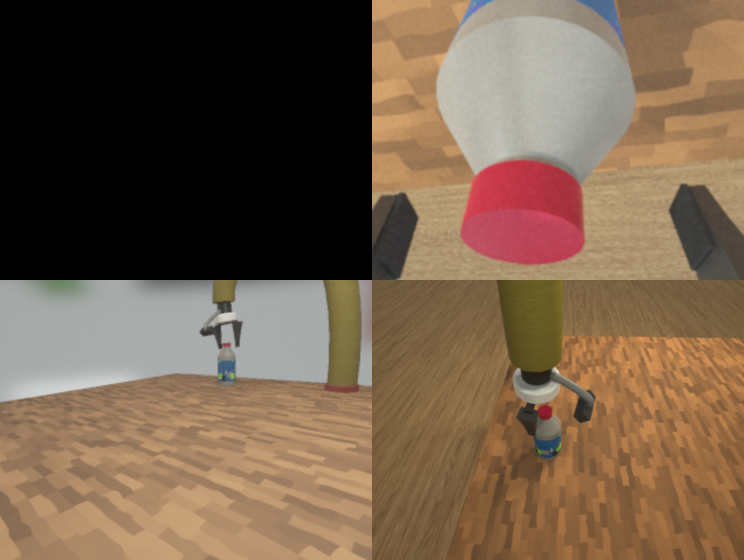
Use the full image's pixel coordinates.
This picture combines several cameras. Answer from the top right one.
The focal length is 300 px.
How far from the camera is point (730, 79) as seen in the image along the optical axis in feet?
0.728

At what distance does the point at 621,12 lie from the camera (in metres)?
0.188

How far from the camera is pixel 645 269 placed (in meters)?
2.321

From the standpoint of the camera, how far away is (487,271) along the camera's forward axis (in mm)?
2449

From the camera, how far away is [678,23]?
193mm

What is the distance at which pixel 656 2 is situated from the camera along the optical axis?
0.183 m

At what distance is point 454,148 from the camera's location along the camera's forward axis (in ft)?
0.911

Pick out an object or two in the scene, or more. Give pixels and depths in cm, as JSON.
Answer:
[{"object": "bottle", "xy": [536, 90], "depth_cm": 7.7}]

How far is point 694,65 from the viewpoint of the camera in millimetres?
214
